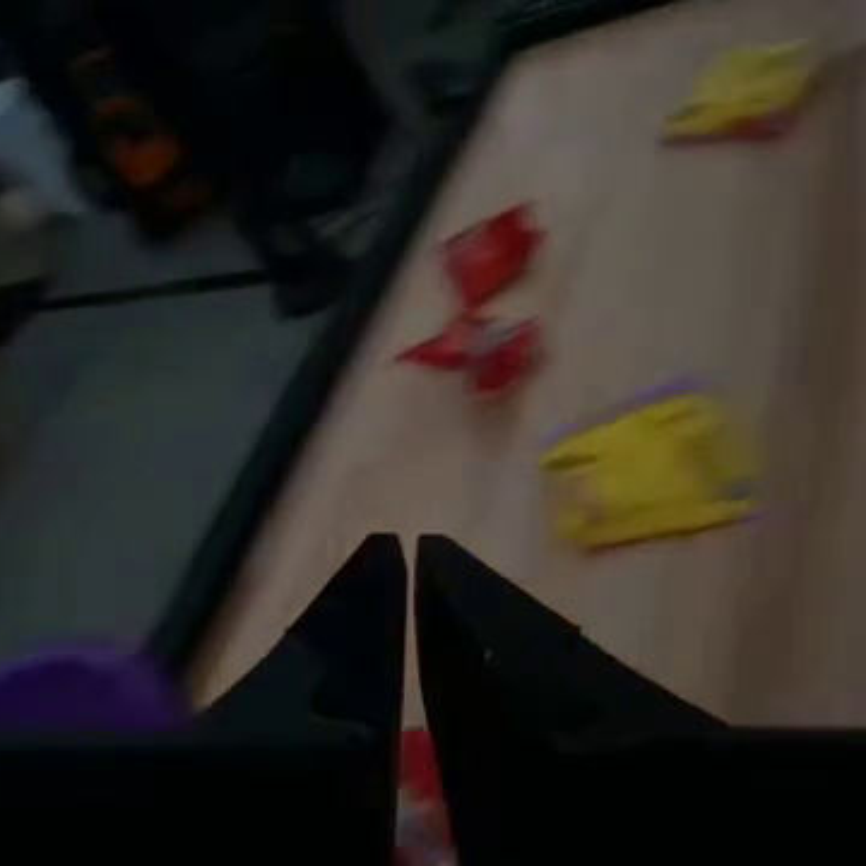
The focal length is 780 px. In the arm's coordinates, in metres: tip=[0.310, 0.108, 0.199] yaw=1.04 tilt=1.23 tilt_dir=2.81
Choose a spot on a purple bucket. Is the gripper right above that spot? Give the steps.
Purple bucket: at (82, 689)
Spot straight below the gripper: below the image
Offset right in the image ≈ -0.161 m
Offset up in the image ≈ 0.068 m
Image right, in the arm's axes = (cos(yaw), sin(yaw)) = (cos(1.04), sin(1.04)) = (0.506, 0.862)
Image up, in the arm's axes = (-sin(yaw), cos(yaw)) = (-0.862, 0.506)
Move = offset right × image right + offset up × image up = -0.161 × (0.506, 0.862) + 0.068 × (-0.862, 0.506) = (-0.140, -0.104) m
Goal = tip + move = (0.310, 0.108) + (-0.140, -0.104) = (0.170, 0.004) m
Length of the move = √((-0.140)² + (-0.104)²) = 0.174 m
Lined up (within 0.02 m)? 0.174 ≥ 0.02, so no
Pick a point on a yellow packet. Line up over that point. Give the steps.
Yellow packet: at (648, 470)
Spot straight below the gripper: below the image
Offset right in the image ≈ 0.031 m
Offset up in the image ≈ 0.167 m
Image right, in the arm's axes = (cos(yaw), sin(yaw)) = (cos(1.04), sin(1.04)) = (0.506, 0.862)
Image up, in the arm's axes = (-sin(yaw), cos(yaw)) = (-0.862, 0.506)
Move = offset right × image right + offset up × image up = 0.031 × (0.506, 0.862) + 0.167 × (-0.862, 0.506) = (-0.128, 0.111) m
Goal = tip + move = (0.310, 0.108) + (-0.128, 0.111) = (0.182, 0.219) m
Length of the move = √((-0.128)² + 0.111²) = 0.169 m
Lined up before the move (within 0.02 m)? 0.169 ≥ 0.02, so no
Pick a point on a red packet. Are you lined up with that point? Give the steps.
Red packet: at (487, 253)
Spot straight below the gripper: below the image
Offset right in the image ≈ -0.009 m
Offset up in the image ≈ 0.352 m
Image right, in the arm's axes = (cos(yaw), sin(yaw)) = (cos(1.04), sin(1.04)) = (0.506, 0.862)
Image up, in the arm's axes = (-sin(yaw), cos(yaw)) = (-0.862, 0.506)
Move = offset right × image right + offset up × image up = -0.009 × (0.506, 0.862) + 0.352 × (-0.862, 0.506) = (-0.308, 0.170) m
Goal = tip + move = (0.310, 0.108) + (-0.308, 0.170) = (0.002, 0.278) m
Length of the move = √((-0.308)² + 0.170²) = 0.352 m
Lined up (within 0.02 m)? 0.352 ≥ 0.02, so no
